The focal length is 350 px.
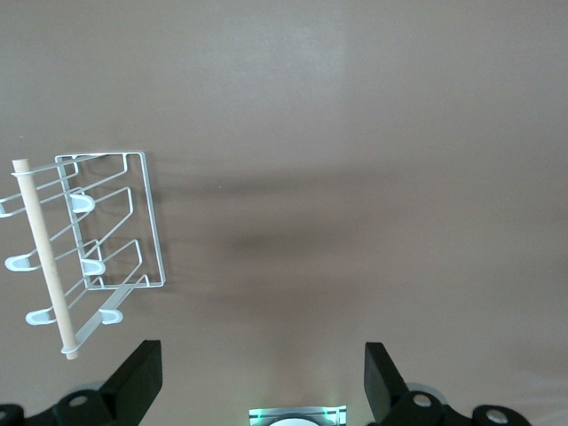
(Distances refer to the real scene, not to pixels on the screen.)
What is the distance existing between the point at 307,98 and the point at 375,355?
45.2cm

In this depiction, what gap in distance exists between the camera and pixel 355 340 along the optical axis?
0.659m

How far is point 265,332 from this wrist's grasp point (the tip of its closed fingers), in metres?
0.512

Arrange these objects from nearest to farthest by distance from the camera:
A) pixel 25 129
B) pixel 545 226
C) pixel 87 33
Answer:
1. pixel 87 33
2. pixel 25 129
3. pixel 545 226

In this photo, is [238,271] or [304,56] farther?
[238,271]

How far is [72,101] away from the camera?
518 millimetres

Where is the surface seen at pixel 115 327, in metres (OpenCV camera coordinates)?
(-0.322, 0.209, 0.643)

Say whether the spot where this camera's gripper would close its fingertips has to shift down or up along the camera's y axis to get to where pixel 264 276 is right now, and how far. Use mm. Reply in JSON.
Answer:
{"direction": "down", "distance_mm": 44}

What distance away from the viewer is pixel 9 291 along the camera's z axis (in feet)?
2.014

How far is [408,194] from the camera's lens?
57.2cm

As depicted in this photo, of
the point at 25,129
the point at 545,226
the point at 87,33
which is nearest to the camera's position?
the point at 87,33

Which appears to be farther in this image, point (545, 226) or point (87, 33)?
point (545, 226)

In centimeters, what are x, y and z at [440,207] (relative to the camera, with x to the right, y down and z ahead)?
(26.0, -1.6, 58.0)

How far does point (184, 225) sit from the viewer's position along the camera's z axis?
0.583 meters

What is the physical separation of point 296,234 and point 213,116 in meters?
0.235

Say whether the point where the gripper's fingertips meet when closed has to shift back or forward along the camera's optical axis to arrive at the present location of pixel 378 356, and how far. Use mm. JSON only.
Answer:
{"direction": "back", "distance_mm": 30}

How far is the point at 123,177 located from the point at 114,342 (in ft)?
1.072

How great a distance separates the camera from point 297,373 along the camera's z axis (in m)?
0.682

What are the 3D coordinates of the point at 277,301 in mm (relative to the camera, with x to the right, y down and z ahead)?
(-17, 155, 630)

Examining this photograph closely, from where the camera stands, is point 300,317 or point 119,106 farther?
point 300,317

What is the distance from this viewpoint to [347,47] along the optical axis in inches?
19.73

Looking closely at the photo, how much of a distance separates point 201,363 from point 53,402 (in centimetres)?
32.0

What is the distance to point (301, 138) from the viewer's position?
54.1cm

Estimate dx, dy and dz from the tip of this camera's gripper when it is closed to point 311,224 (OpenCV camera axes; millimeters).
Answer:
(53, -48, 422)

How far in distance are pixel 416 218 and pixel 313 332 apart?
0.930 ft

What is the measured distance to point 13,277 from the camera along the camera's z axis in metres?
0.604

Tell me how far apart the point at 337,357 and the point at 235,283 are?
0.826 ft
